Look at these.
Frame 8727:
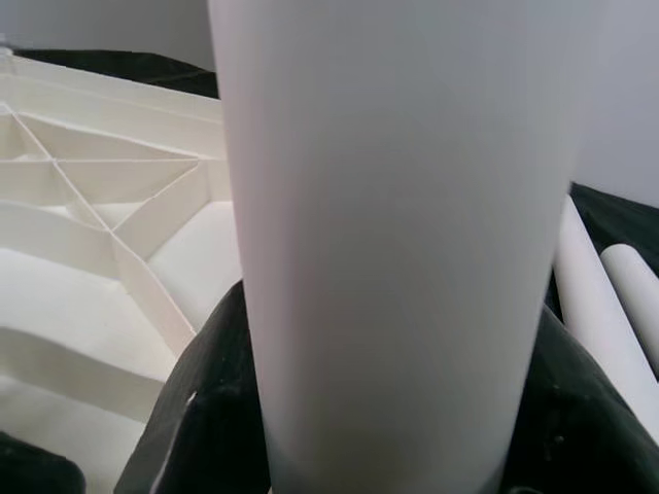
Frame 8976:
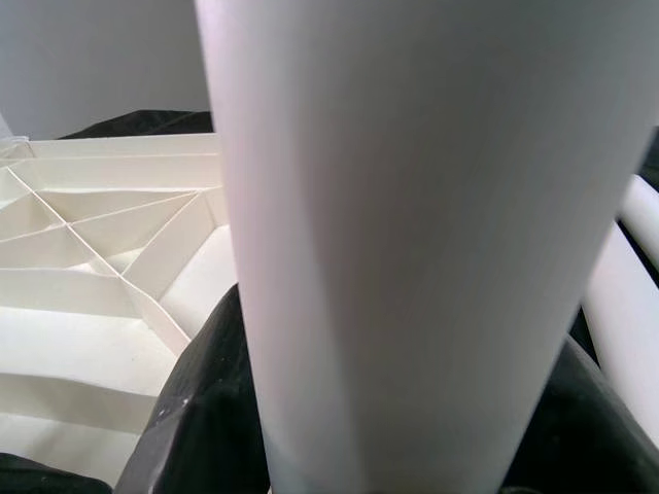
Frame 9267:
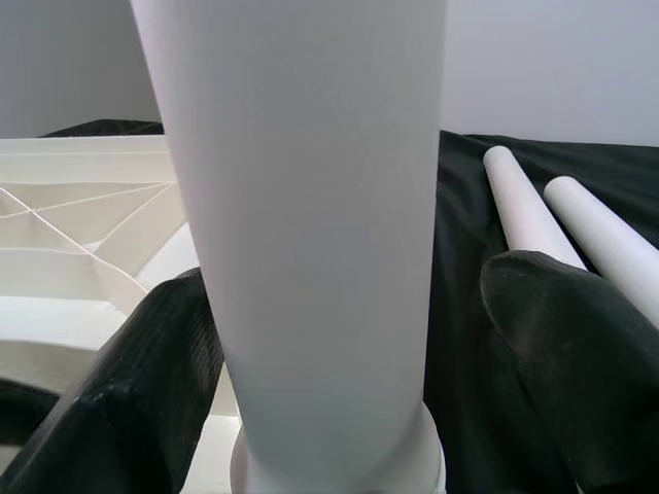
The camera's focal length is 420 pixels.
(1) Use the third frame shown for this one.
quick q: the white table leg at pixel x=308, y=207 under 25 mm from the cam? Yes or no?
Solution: No
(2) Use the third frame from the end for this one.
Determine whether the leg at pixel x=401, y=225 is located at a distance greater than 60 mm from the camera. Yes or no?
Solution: No
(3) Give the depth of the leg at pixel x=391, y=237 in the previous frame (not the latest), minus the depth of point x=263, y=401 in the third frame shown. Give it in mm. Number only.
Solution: -21
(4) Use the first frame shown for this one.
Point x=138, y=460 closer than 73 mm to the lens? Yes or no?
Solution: Yes
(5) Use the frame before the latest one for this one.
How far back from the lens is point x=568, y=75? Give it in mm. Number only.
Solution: 42
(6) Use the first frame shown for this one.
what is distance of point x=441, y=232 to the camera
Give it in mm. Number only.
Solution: 50
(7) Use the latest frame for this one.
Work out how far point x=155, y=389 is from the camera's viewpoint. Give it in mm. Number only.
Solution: 61
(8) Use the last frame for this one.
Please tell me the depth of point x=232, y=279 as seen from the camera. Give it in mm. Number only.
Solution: 60
